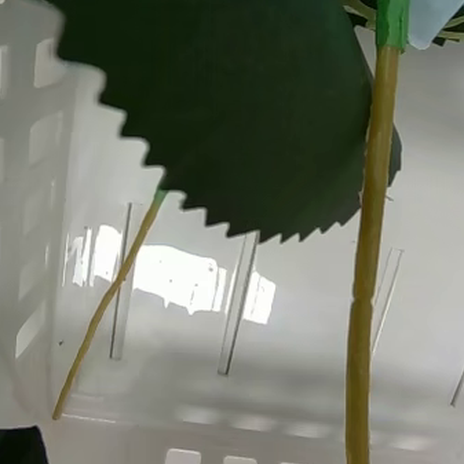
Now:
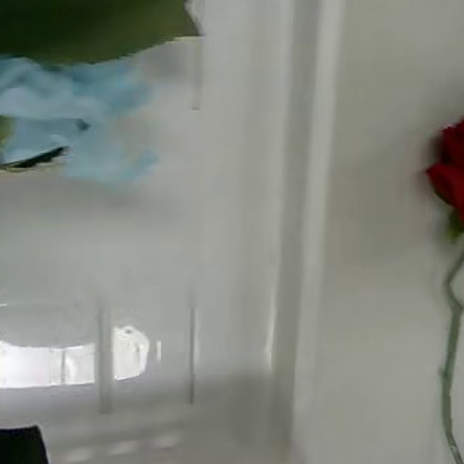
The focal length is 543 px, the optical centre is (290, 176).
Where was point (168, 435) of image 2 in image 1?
[415, 441]
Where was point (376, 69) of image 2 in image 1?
out of view
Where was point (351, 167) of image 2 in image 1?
out of view
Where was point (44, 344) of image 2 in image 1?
[316, 292]
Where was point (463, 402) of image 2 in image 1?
out of view
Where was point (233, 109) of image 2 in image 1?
out of view
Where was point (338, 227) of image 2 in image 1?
out of view
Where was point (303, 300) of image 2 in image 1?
out of view
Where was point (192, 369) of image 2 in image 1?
out of view
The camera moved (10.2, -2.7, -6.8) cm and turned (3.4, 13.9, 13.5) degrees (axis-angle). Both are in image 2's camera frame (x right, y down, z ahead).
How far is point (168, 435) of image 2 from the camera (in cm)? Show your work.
In image 1: (415, 441)
Lens distortion: small
Without the rotation = (415, 441) rotated by (-3.4, -13.9, -13.5) degrees = (345, 449)
Disparity in x = 345 − 168 = 177 px
Pixels from centre = 345 − 290 = 55 px
Depth = (focal length × move right − pixels from centre × move ahead) / disparity = (543 × 10.2 − 55 × (-6.8)) / 177 = (5538.6 − (-374)) / 177 = 5912.6 / 177 = 33.4 cm
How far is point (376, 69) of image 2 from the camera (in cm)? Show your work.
In image 1: out of view, so can't triangulate
Estimated depth ≈ 33.5 cm
